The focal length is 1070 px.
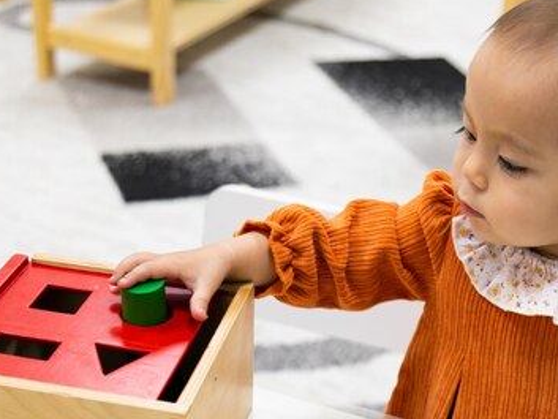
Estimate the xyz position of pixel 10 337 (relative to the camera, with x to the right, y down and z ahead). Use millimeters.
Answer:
(-186, 89, 750)

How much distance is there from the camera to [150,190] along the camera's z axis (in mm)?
2039

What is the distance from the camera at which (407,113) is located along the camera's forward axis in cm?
242

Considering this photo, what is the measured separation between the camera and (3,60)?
259 cm

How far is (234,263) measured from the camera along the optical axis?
0.81 meters

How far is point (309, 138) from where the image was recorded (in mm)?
2278

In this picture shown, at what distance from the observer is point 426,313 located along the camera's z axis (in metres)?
0.91

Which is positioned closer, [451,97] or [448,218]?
[448,218]

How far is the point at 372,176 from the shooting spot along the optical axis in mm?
2136

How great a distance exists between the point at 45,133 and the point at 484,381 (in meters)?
1.58

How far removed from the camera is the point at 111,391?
683mm

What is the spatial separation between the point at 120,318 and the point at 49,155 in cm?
145

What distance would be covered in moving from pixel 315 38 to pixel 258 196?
1842mm

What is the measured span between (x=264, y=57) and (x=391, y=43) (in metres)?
0.35

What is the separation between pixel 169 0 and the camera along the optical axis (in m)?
2.33

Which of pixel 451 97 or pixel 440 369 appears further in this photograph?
pixel 451 97

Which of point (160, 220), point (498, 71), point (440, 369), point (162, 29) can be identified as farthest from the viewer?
point (162, 29)

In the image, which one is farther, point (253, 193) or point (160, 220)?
point (160, 220)

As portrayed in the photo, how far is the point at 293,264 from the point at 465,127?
7.0 inches

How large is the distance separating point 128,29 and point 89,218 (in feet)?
2.31

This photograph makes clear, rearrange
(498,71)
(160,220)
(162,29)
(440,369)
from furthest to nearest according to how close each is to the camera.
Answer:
(162,29) > (160,220) > (440,369) > (498,71)

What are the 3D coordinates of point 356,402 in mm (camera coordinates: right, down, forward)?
(110, 275, 1519)

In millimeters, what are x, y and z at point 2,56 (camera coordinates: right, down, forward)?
(-661, -366, 2612)
